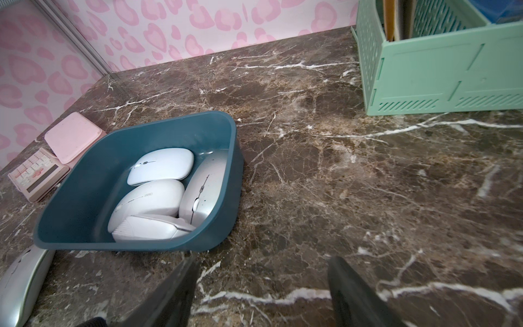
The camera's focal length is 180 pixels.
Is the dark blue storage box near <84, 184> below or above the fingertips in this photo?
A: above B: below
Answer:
A
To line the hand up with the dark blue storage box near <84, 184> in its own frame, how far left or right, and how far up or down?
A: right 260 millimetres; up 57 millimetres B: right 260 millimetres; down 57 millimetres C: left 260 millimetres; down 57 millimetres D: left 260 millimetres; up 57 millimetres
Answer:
C
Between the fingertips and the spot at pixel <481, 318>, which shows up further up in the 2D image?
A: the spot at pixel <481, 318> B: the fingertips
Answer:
B
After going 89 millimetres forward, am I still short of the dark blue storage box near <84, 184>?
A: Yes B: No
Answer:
A
